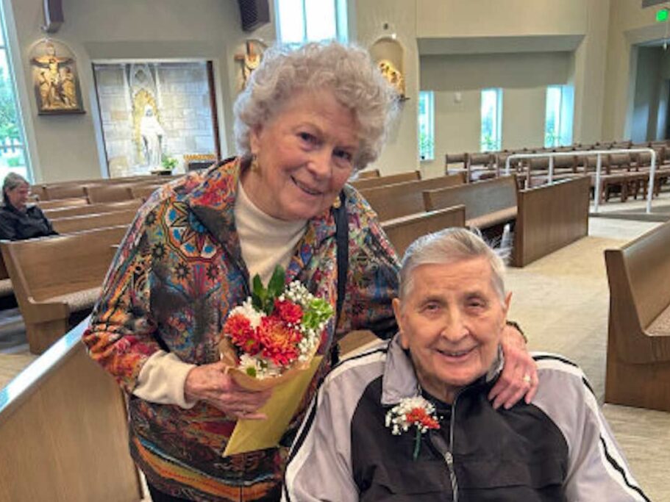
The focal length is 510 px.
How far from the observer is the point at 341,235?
3.74 feet

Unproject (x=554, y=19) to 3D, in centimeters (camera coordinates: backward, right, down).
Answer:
(-1343, 568, -601)

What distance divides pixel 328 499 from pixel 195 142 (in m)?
12.5

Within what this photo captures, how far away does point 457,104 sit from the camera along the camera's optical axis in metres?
14.4

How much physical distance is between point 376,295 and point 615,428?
1664mm

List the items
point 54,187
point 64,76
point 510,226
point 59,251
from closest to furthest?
point 59,251
point 510,226
point 54,187
point 64,76

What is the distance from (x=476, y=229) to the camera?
137 centimetres

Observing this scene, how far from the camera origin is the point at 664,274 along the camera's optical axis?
273 centimetres

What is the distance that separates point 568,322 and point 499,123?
12752 mm

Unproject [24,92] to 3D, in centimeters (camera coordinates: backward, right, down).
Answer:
(-964, -591, -301)

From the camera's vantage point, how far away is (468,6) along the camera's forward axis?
41.6 ft

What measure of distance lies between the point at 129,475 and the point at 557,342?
8.07 feet

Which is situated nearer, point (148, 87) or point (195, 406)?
point (195, 406)

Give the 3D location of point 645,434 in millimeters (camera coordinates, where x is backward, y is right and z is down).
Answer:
(-2202, 1313, 779)

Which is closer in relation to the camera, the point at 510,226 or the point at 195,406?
the point at 195,406

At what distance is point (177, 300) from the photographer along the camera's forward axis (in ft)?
3.39

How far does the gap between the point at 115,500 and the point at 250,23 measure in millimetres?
10577

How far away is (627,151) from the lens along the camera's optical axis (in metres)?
6.60

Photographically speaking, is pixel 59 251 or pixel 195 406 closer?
pixel 195 406

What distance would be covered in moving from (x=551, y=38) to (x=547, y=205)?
11.0m

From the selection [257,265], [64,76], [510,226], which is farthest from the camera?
[64,76]

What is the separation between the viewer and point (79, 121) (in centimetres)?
999

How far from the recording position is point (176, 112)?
12541mm
